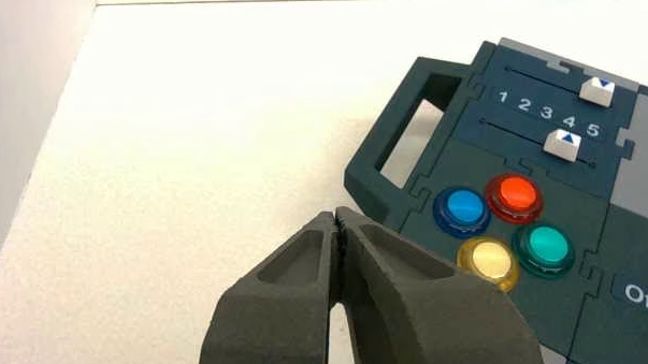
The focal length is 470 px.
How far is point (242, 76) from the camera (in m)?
0.463
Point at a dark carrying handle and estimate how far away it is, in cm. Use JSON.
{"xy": [433, 77], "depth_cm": 34.2}
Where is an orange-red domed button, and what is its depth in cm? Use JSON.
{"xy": [512, 192], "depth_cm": 27.2}
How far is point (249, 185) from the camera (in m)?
0.393
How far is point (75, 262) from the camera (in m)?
0.357
